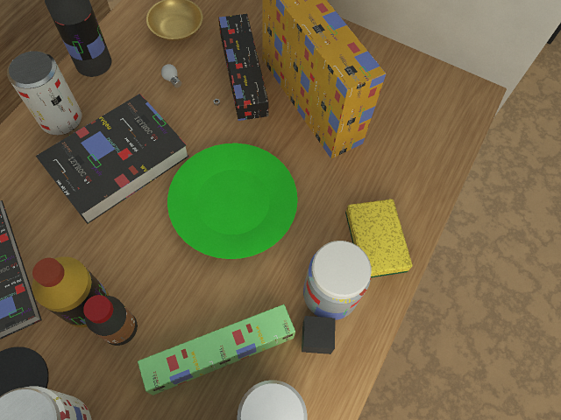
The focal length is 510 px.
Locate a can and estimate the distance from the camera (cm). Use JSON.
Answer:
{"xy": [45, 92], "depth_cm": 71.0}

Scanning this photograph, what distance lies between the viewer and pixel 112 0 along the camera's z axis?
192.1cm

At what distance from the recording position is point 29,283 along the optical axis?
27.45 inches

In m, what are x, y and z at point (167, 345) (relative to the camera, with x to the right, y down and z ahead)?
(-0.148, 0.177, 0.670)

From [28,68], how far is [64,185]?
0.17 m

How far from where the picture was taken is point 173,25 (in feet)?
2.96

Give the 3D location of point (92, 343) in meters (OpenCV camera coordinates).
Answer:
(-0.245, 0.175, 0.667)

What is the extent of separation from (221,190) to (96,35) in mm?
313

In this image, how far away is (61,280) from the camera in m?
0.57

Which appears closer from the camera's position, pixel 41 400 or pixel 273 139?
pixel 41 400

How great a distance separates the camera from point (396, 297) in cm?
70.9

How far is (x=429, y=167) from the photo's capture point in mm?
801

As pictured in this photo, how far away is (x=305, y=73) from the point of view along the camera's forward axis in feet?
2.44

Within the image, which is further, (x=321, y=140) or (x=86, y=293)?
(x=321, y=140)

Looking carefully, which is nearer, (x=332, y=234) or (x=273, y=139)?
(x=332, y=234)

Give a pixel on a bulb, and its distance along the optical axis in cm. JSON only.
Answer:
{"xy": [171, 74], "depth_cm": 83.4}

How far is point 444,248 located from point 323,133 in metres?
0.90

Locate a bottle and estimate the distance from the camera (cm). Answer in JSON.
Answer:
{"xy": [110, 319], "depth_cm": 59.4}

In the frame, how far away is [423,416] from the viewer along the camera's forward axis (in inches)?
52.41

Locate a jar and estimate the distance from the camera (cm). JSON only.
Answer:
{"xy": [337, 279], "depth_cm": 60.0}

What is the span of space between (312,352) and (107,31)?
64.8 cm
